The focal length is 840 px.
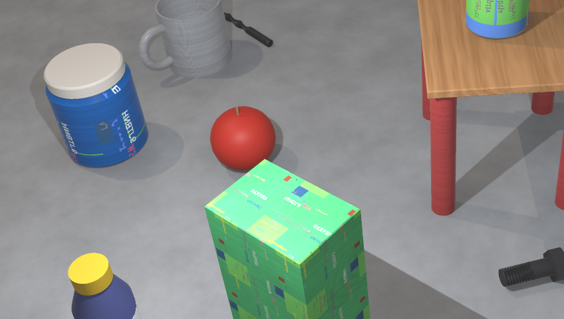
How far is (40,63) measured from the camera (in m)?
1.07

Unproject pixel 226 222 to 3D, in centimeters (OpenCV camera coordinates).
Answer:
(-3.8, 4.3, 57.8)

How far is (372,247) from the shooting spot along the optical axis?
762 millimetres

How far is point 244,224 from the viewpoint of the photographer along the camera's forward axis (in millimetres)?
570

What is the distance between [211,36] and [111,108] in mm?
181

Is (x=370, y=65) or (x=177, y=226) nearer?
(x=177, y=226)

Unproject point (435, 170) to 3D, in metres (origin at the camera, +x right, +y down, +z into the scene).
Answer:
(0.137, 0.010, 0.748)

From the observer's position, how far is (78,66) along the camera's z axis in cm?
85.5

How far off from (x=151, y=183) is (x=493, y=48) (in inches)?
14.60

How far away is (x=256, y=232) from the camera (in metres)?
0.56

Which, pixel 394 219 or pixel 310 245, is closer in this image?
pixel 310 245

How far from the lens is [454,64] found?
2.311 feet

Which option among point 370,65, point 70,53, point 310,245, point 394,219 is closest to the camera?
point 310,245

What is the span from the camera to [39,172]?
0.90 meters

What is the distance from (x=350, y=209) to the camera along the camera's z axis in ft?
1.86

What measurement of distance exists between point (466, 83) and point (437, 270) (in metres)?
0.17

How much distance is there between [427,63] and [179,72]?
1.265 ft
